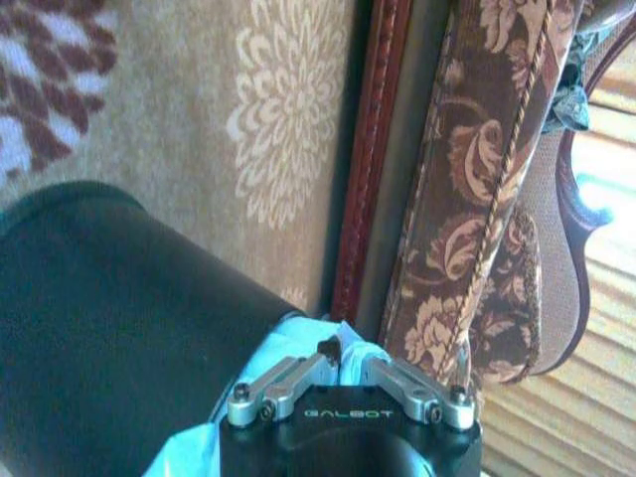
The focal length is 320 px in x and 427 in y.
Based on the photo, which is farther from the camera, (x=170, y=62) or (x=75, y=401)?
(x=170, y=62)

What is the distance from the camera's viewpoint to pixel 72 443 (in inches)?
8.51

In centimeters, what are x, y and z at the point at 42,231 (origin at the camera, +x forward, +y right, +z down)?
(28.8, -25.2, -0.7)

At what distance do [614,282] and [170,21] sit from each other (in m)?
2.560

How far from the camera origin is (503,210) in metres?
0.693

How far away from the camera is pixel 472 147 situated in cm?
65.0

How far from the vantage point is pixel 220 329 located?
23.9 centimetres

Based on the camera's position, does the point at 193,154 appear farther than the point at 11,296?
Yes

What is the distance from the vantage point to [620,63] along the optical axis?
1.657 m

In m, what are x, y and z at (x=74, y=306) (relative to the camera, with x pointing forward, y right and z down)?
(0.252, -0.195, 0.038)

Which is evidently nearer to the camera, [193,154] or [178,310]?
[178,310]

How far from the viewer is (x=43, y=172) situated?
1.041 ft

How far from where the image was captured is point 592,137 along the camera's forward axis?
1793mm

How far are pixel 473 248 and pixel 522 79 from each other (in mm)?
273

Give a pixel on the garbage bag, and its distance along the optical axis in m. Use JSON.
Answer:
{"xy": [297, 342], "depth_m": 0.227}

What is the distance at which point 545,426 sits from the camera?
2535mm

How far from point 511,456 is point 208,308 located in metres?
3.368

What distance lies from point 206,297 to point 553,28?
649mm

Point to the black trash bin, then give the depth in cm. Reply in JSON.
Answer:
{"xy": [100, 328], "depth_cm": 24.1}
